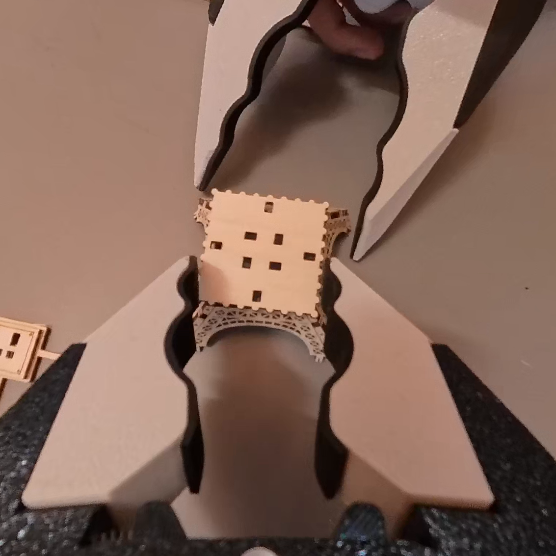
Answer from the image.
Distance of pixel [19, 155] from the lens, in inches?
Roughly 7.7in from the viewpoint.
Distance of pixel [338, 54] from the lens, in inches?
Roughly 8.7in from the viewpoint.
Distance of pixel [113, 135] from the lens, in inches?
Roughly 7.9in from the viewpoint.
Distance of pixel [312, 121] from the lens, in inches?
Roughly 8.2in from the viewpoint.
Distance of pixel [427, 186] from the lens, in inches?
Roughly 7.9in from the viewpoint.
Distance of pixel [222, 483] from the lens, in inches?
Roughly 6.3in from the viewpoint.
